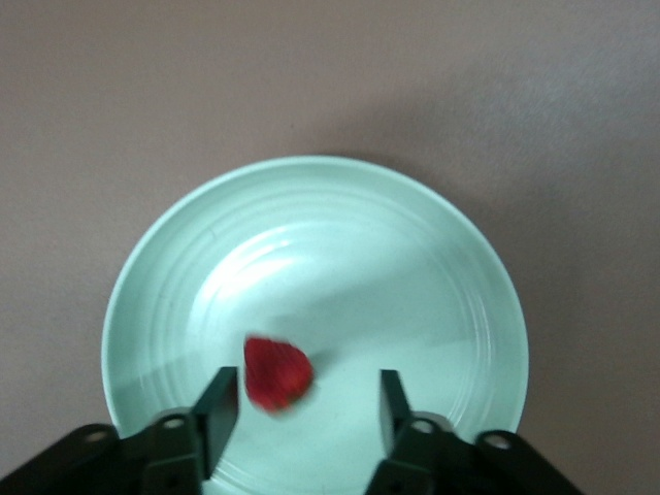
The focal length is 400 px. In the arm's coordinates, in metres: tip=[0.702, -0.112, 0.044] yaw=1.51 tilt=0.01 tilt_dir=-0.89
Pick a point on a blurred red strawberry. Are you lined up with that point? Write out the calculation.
Blurred red strawberry: pixel (277, 372)
Where the gripper would land: (310, 388)
Error right in the picture ≈ -0.014 m
Error up in the picture ≈ 0.009 m
Picture right, in the arm's axes = (cos(yaw), sin(yaw)) = (cos(1.51), sin(1.51)) = (0.061, 0.998)
Picture up, in the arm's axes = (-sin(yaw), cos(yaw)) = (-0.998, 0.061)
Move = error right × picture right + error up × picture up = -0.014 × (0.061, 0.998) + 0.009 × (-0.998, 0.061) = (-0.010, -0.013) m
Target = tip + move = (0.702, -0.112) + (-0.010, -0.013) = (0.692, -0.125) m
Distance to move = √((-0.010)² + (-0.013)²) = 0.016 m
Lined up (within 0.02 m)? 0.016 < 0.02, so yes
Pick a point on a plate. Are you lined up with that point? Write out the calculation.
Plate: pixel (341, 236)
Where the gripper would land: (310, 388)
Error right in the picture ≈ 0.016 m
Error up in the picture ≈ 0.066 m
Picture right, in the arm's axes = (cos(yaw), sin(yaw)) = (cos(1.51), sin(1.51)) = (0.061, 0.998)
Picture up, in the arm's axes = (-sin(yaw), cos(yaw)) = (-0.998, 0.061)
Move = error right × picture right + error up × picture up = 0.016 × (0.061, 0.998) + 0.066 × (-0.998, 0.061) = (-0.065, 0.020) m
Target = tip + move = (0.702, -0.112) + (-0.065, 0.020) = (0.637, -0.092) m
Distance to move = √((-0.065)² + 0.020²) = 0.068 m
Lined up (within 0.02 m)? 0.068 ≥ 0.02, so no
